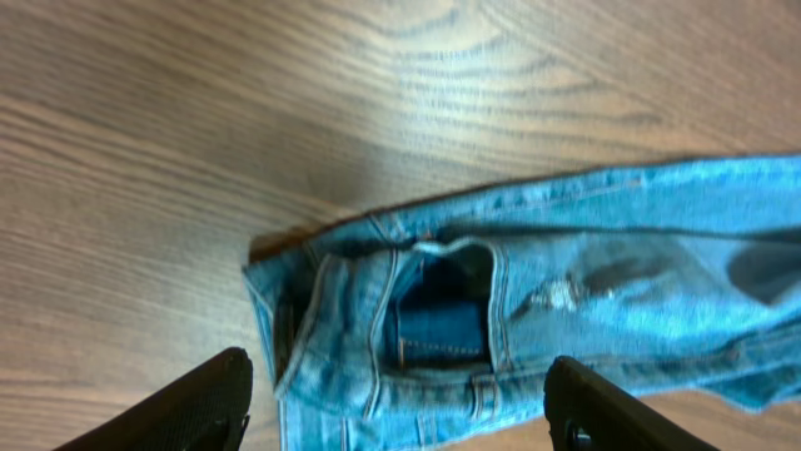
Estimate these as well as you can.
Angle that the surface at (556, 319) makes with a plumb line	73 deg
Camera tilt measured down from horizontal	67 deg
